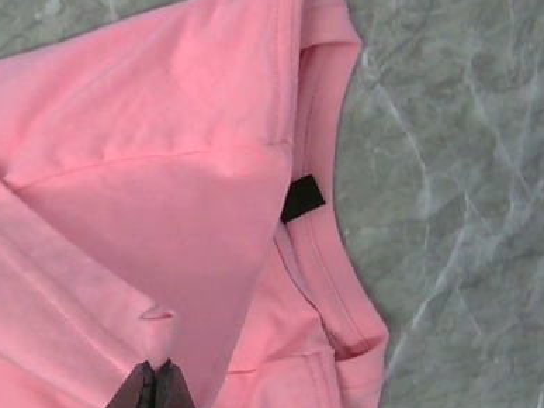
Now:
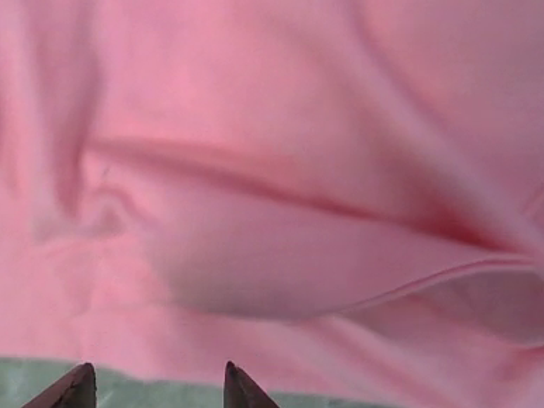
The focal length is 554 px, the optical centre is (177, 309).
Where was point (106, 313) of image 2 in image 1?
out of view
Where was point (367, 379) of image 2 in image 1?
out of view
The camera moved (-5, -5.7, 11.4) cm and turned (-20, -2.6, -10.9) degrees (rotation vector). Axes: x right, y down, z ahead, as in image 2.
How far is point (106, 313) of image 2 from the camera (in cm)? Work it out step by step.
Match in image 1: out of view, so can't triangulate
Depth ≈ 19.5 cm
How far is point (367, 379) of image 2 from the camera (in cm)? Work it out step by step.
Match in image 1: out of view, so can't triangulate
Depth ≈ 19.1 cm
